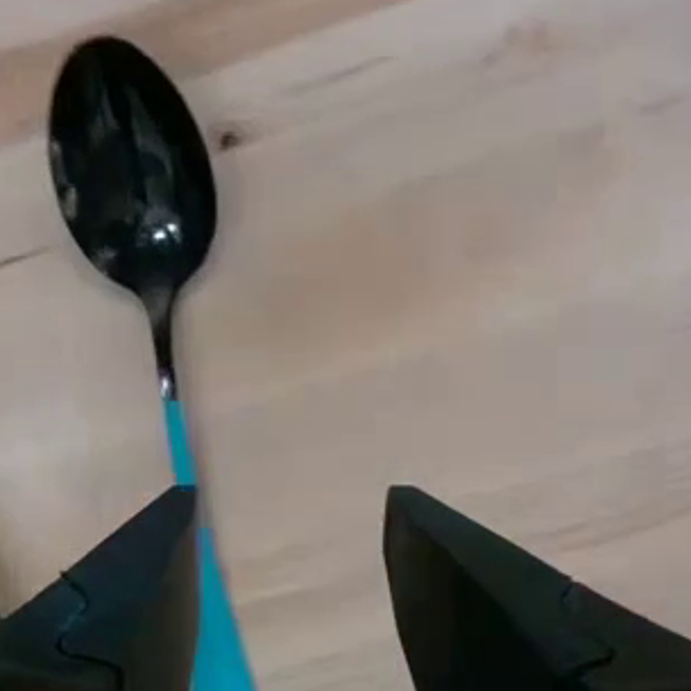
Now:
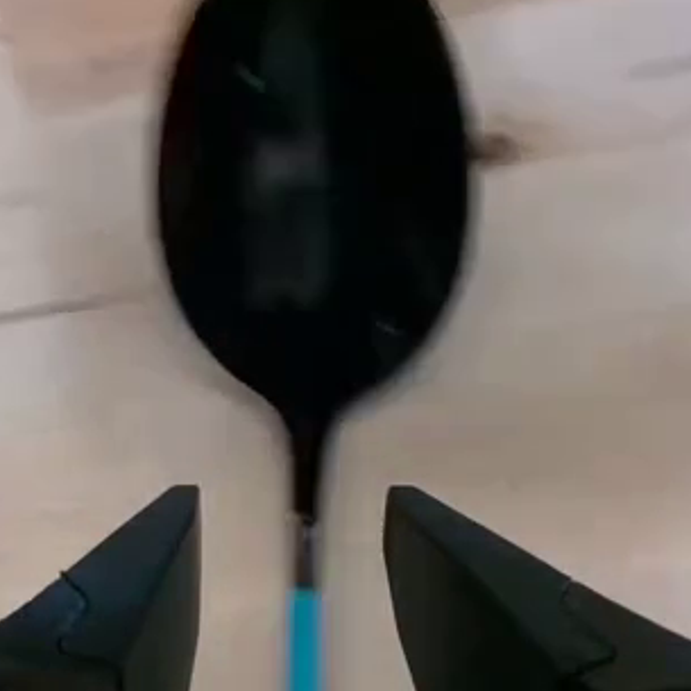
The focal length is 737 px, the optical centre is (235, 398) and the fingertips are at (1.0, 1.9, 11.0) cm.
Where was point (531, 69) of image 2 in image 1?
[238, 96]
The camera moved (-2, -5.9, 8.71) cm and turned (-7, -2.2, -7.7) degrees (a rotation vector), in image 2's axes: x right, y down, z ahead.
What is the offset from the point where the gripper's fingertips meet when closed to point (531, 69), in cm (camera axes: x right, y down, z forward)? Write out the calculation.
Same point in image 1: (238, 96)
Lens distortion: small
With the camera's turn undone = (238, 96) rotated by (7, 2.2, 7.7) degrees = (317, -10)
Parallax in x = 317 − 531 = -214 px
Pixels from centre = 317 − 235 = 82 px
Depth = (focal length × move right − pixels from centre × move ahead) ÷ parallax = (737 × (-2) − 82 × 8.71) ÷ (-214) = (-1474 − 714.22) ÷ (-214) = -2188.22 ÷ (-214) = 10.2 cm
Right of the camera = (x − centre x) × depth ÷ focal length = (531 − 235) × 10.2 ÷ 737 = 4.1 cm
Down from the camera = (y − centre y) × depth ÷ focal length = (69 − 398) × 10.2 ÷ 737 = -4.6 cm
Offset = (right, down, depth) − fingertips = (4.1, -4.6, 10.2) − (1.0, 1.9, 11.0) = (3.1, -6.5, -0.8) cm
Is that point where the fingertips would close? no
